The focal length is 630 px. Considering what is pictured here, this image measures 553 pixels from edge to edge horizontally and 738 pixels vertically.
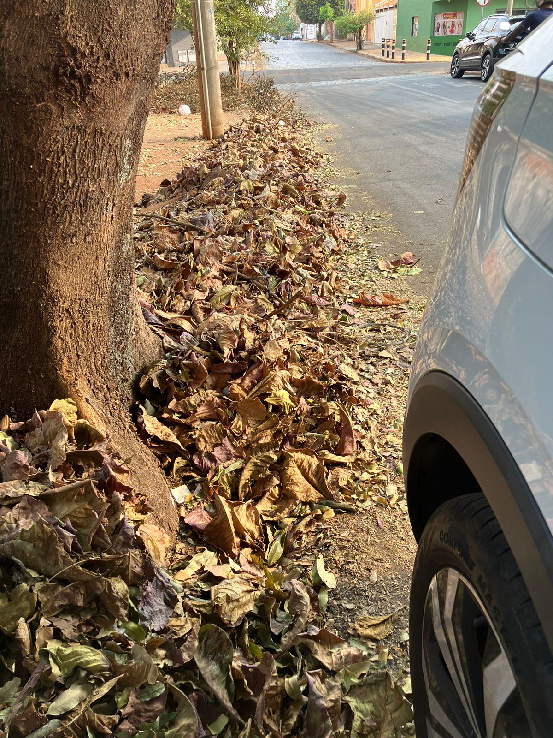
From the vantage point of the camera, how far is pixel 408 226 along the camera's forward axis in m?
6.77

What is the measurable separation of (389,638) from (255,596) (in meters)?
0.49

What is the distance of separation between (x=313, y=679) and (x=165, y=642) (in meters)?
0.46

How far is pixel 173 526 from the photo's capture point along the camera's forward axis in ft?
8.49

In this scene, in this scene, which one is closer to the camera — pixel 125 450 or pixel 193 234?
pixel 125 450

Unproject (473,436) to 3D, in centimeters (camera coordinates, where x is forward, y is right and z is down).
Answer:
(126, 40, 13)

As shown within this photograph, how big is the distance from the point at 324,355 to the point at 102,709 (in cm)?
240

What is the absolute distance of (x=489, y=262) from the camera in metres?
1.33

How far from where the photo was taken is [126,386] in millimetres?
2906

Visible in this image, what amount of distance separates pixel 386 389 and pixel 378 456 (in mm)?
688

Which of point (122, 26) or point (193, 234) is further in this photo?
point (193, 234)

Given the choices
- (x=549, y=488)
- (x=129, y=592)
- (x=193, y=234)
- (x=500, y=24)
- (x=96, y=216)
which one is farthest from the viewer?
(x=500, y=24)

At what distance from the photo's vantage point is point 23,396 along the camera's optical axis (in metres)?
2.50

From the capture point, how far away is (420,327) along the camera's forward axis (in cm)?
173

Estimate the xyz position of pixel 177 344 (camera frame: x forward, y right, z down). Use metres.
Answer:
(3.28, -0.52, -0.13)

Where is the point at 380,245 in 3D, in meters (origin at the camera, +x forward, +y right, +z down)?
(6.29, 1.04, -1.23)

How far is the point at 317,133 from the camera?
13.2 m

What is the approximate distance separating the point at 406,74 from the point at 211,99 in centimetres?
1822

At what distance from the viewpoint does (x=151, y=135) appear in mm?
13367

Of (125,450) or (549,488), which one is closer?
(549,488)

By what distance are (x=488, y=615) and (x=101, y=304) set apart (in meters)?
1.95

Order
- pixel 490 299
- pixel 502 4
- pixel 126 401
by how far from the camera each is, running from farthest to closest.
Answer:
pixel 502 4 → pixel 126 401 → pixel 490 299

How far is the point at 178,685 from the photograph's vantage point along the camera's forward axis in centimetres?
186
